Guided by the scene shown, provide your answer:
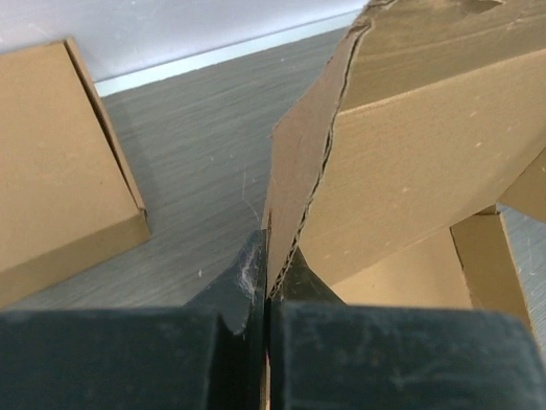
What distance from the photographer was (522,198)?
0.329 metres

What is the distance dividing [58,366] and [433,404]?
0.029m

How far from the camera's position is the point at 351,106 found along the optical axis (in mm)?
140

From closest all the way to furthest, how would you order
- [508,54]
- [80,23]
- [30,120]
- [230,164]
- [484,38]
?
[484,38], [508,54], [30,120], [80,23], [230,164]

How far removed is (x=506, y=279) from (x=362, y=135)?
0.305m

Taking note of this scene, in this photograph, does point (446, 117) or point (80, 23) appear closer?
point (446, 117)

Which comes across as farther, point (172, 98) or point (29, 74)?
point (172, 98)

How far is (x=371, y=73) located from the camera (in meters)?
0.124

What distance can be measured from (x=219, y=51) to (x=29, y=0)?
0.205 meters

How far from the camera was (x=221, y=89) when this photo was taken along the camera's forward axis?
0.458m

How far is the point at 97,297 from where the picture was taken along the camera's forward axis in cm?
36.5

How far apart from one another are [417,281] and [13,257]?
35.7 centimetres

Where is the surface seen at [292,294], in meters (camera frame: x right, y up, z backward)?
(0.004, -0.020, -0.091)

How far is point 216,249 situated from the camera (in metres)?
0.404

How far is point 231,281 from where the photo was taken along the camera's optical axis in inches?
3.89

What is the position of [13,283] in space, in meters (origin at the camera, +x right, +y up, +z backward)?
(-0.204, -0.062, -0.320)

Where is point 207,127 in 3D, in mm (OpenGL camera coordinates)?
(-71, 84, -440)

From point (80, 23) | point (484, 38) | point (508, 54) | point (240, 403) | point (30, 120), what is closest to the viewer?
point (240, 403)

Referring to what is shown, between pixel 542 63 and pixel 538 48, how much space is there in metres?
0.018

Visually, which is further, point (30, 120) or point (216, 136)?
point (216, 136)

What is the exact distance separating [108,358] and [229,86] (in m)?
0.455

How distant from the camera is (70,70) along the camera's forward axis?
0.356m

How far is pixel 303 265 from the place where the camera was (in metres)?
0.112
